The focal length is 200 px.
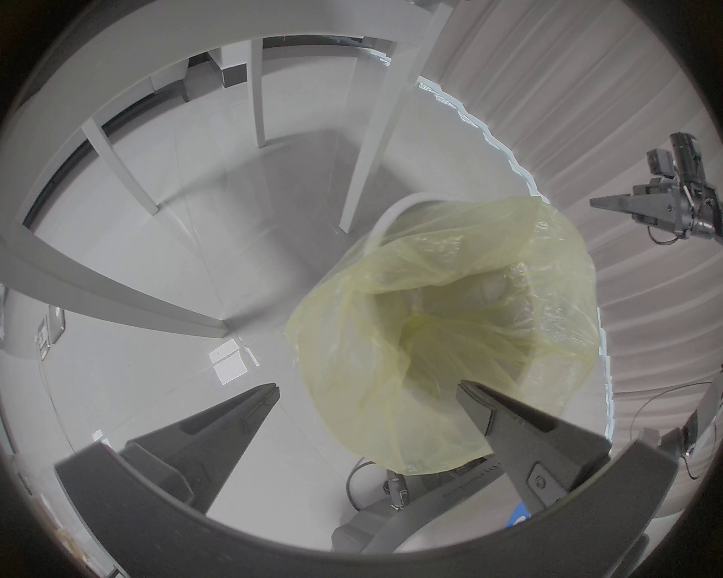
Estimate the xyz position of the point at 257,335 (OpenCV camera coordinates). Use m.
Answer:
(-0.193, 0.083, 0.328)

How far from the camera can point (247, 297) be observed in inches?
13.37

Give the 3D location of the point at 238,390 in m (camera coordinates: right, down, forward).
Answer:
(-0.226, 0.182, 0.293)

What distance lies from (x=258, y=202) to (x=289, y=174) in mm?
116

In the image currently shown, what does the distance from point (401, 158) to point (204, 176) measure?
58.2 centimetres

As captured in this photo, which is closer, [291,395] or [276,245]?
[291,395]

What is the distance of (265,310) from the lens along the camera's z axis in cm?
34.3

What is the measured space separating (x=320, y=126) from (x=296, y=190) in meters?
0.305

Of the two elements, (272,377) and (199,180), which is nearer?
(272,377)

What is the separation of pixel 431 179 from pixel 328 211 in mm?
373

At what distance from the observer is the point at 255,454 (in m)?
0.267

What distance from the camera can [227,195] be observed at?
377 mm

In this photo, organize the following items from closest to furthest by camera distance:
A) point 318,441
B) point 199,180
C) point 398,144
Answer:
point 318,441
point 199,180
point 398,144

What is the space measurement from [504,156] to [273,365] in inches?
57.97

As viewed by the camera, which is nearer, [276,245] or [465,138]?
[276,245]

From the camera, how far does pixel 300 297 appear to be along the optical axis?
0.367 meters

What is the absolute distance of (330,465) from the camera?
0.295 m

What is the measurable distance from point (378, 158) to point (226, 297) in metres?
0.360

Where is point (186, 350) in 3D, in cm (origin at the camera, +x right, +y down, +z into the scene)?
(-33.2, 11.5, 28.2)

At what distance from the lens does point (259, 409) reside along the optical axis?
73mm

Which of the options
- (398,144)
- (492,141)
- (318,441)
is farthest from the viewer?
(492,141)

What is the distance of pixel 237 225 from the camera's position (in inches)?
14.47

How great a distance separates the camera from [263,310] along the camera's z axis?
0.342m
